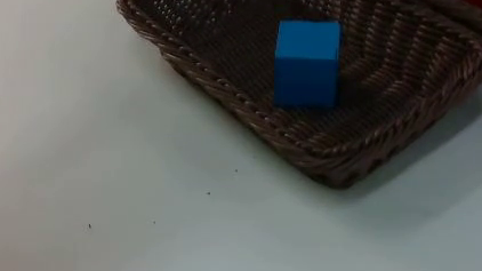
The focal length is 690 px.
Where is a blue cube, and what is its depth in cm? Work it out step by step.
Location: (307, 45)
Edges: (305, 105), (308, 22)
Apparent span = √((308 − 305)² + (105 − 22)²) = 83 px
True span ≈ 6.7 cm
Distance = focal length × true span ÷ apparent span = 690 × 6.7 ÷ 83 = 55.7 cm
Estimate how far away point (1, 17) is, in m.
0.71
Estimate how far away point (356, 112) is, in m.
0.57
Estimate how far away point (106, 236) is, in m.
0.51
